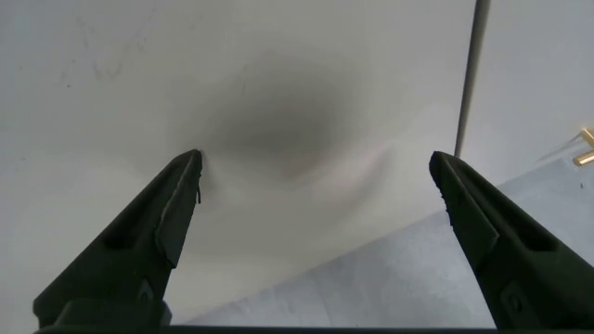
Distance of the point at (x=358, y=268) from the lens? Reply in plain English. The z-distance from the camera to the point at (x=358, y=268) is 581 millimeters.
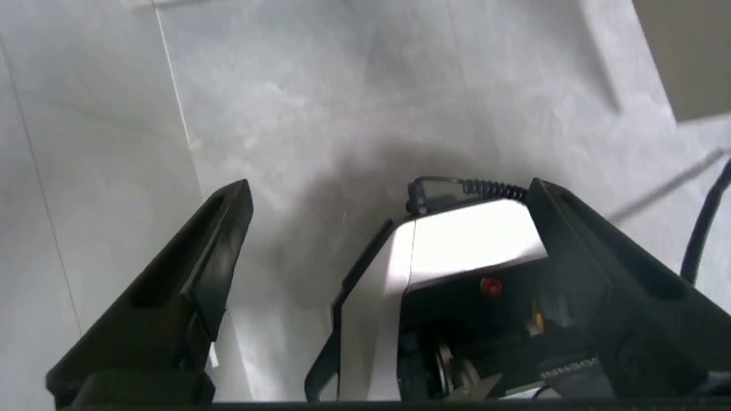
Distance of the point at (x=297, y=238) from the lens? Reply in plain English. The z-distance from the camera to the point at (x=297, y=238) is 742 millimeters.
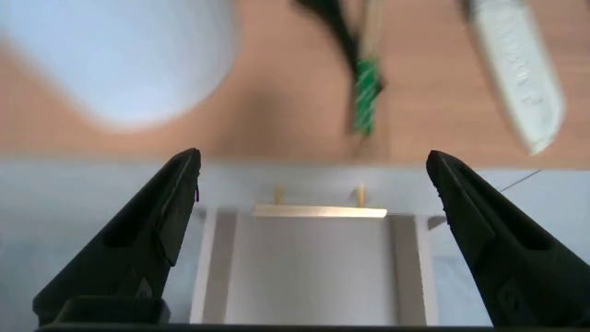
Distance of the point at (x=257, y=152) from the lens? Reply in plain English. The z-distance from the camera to the point at (x=257, y=152) is 220 millimeters.
